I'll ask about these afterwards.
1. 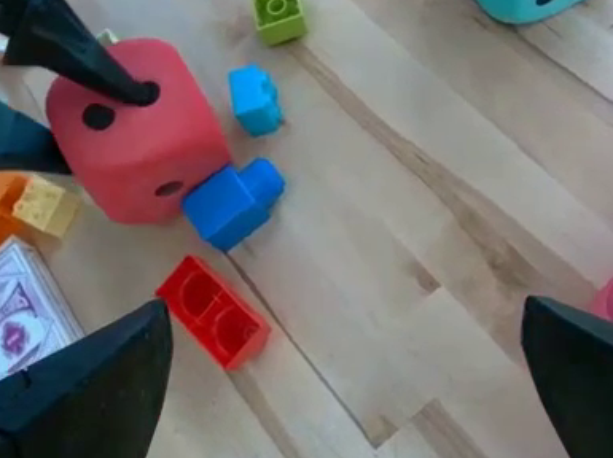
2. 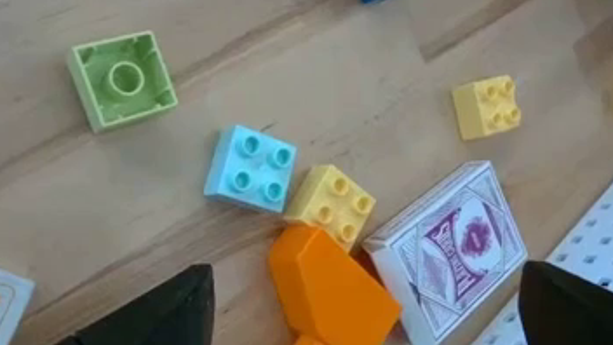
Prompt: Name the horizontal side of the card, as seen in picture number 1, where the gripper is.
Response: Right.

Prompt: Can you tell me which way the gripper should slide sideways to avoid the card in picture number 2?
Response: Left.

